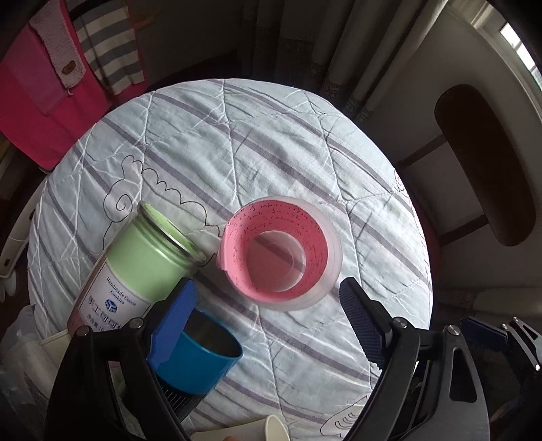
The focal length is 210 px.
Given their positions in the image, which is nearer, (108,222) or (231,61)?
(108,222)

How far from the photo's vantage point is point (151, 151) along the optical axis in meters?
0.19

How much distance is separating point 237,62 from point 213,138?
1221mm

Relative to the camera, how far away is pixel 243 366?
0.16 metres

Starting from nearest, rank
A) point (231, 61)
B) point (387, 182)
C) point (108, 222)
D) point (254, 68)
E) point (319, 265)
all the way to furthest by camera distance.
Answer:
point (319, 265), point (108, 222), point (387, 182), point (254, 68), point (231, 61)

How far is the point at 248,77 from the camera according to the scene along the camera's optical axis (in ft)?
3.23

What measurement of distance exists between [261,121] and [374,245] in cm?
17.5

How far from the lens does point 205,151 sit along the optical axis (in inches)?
7.59

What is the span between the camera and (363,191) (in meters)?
0.20

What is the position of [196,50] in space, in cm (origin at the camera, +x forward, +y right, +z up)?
(90.4, -43.2, 106.7)

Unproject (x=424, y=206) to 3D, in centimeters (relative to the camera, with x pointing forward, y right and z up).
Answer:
(59.7, 57.5, 6.3)

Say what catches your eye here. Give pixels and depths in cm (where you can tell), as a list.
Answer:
- blue cup (199, 360): 10.6 cm
- striped quilted tabletop (271, 153): 19.7 cm
- green lidded jar (142, 265): 11.2 cm
- clear plastic cup (279, 254)
- cream paper cup (276, 429)

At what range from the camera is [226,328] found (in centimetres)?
16.3

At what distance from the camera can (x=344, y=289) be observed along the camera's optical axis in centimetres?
11.1

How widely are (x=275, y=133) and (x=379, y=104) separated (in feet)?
1.95

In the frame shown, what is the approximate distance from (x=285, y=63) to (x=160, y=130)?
828mm

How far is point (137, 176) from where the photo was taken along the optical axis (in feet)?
0.60

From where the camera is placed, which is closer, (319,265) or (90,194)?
(319,265)
